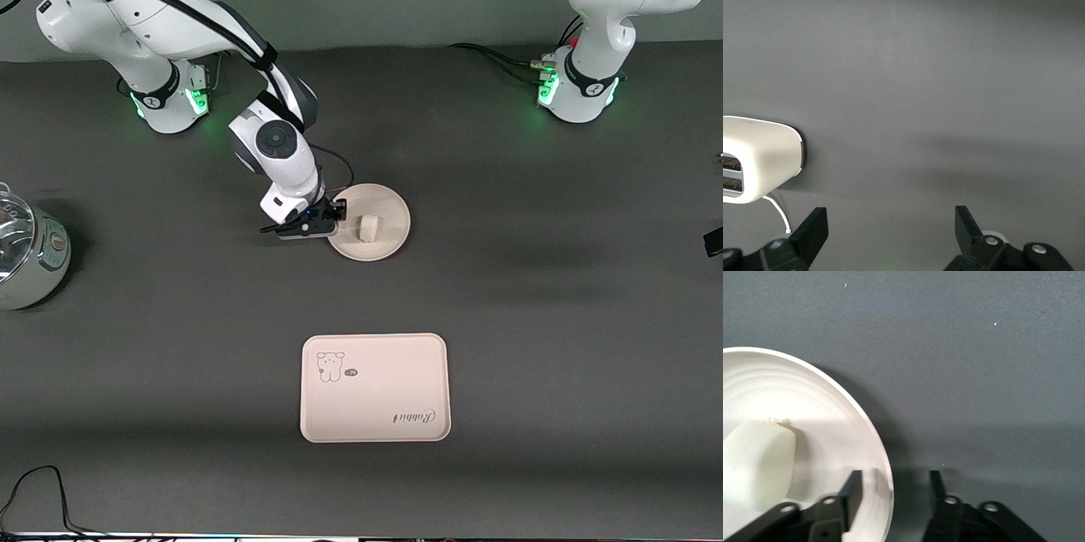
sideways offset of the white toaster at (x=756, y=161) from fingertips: Left by 26 centimeters
